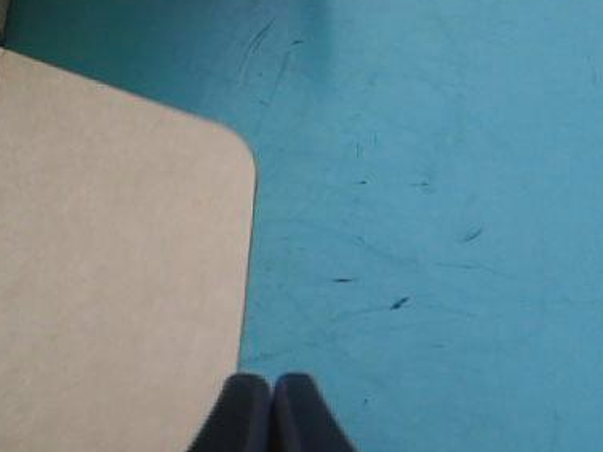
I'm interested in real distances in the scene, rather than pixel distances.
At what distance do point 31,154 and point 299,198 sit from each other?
90 millimetres

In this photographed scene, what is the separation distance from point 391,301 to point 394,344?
1.3 cm

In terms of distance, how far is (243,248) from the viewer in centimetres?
24.9

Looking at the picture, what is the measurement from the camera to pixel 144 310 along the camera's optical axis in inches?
9.52

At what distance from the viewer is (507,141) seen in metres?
0.27

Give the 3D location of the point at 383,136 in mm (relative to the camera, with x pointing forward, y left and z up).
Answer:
(265, -27, 30)

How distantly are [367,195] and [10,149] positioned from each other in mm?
119

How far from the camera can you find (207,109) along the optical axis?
26.7 centimetres

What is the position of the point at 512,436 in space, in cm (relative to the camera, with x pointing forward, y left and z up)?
(23.4, -6.1, -6.1)

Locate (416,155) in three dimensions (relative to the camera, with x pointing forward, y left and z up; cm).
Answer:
(26.3, -3.8, 2.3)

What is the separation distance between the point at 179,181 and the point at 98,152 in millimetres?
29

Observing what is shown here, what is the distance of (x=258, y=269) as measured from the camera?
0.815 feet

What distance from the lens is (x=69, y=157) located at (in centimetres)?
25.9

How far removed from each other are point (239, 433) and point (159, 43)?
20.4cm

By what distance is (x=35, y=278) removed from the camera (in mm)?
244

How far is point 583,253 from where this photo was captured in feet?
0.83

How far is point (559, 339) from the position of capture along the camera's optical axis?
0.24 meters

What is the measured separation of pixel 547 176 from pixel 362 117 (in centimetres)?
6.3
